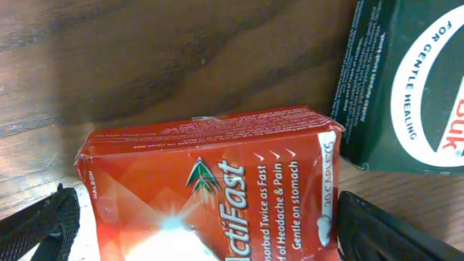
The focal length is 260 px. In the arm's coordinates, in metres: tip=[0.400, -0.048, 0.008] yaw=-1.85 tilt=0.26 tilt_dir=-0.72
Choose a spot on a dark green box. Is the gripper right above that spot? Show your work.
Dark green box: pixel (408, 77)
Where the gripper would land: (205, 211)
Gap right in the image ≈ 0.064 m
Gap up in the image ≈ 0.050 m
Image right, in the arm's axes = (cos(yaw), sin(yaw)) = (cos(-1.85), sin(-1.85)) = (-0.276, -0.961)
Image up, in the arm's axes = (-sin(yaw), cos(yaw)) = (0.961, -0.276)
Move = gap right × image right + gap up × image up = 0.064 × (-0.276, -0.961) + 0.050 × (0.961, -0.276) = (0.030, -0.075) m
Target = tip + move = (0.400, -0.048) + (0.030, -0.075) = (0.430, -0.123) m
Length of the move = √(0.030² + (-0.075)²) = 0.081 m
Lined up (within 0.02 m)? 0.081 ≥ 0.02, so no
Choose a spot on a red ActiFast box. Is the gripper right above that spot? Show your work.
Red ActiFast box: pixel (208, 172)
Where the gripper would land: (205, 211)
Gap right in the image ≈ -0.001 m
Gap up in the image ≈ 0.021 m
Image right, in the arm's axes = (cos(yaw), sin(yaw)) = (cos(-1.85), sin(-1.85)) = (-0.276, -0.961)
Image up, in the arm's axes = (-sin(yaw), cos(yaw)) = (0.961, -0.276)
Move = gap right × image right + gap up × image up = -0.001 × (-0.276, -0.961) + 0.021 × (0.961, -0.276) = (0.020, -0.005) m
Target = tip + move = (0.400, -0.048) + (0.020, -0.005) = (0.420, -0.053) m
Length of the move = √(0.020² + (-0.005)²) = 0.021 m
Lined up (within 0.02 m)? 0.021 ≥ 0.02, so no
